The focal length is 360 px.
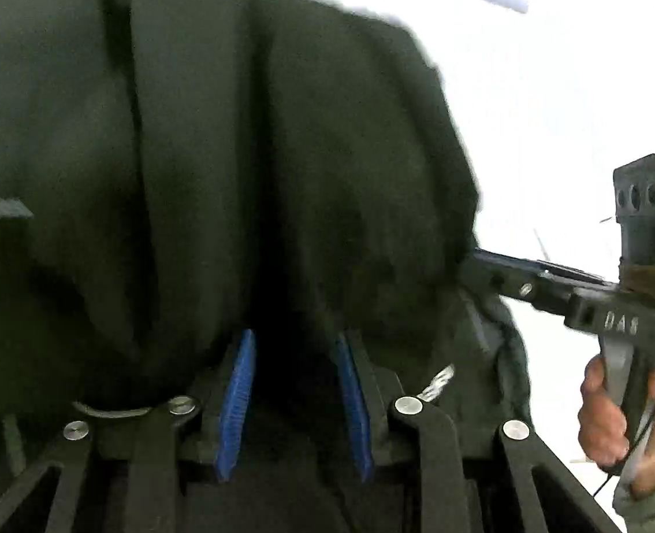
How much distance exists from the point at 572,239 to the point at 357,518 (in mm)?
600

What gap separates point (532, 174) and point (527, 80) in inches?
7.60

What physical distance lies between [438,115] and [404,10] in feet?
1.36

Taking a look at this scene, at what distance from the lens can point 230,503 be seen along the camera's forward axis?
13.9 cm

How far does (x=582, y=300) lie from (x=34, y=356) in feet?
0.85

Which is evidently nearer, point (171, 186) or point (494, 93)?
point (171, 186)

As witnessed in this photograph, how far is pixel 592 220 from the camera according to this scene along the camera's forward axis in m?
0.56

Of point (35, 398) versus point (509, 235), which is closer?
point (35, 398)

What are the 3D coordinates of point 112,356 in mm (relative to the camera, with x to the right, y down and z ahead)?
(-81, 37, 116)

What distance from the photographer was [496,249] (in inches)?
18.24

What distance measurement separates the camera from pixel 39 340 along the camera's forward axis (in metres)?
0.10

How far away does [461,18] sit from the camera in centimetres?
50.6

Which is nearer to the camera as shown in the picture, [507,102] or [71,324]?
[71,324]

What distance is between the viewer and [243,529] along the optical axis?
0.14 metres

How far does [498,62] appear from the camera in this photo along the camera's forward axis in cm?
51.8

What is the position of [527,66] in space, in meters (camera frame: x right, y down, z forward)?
(0.402, -0.377, 0.533)

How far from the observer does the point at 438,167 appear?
0.614 feet
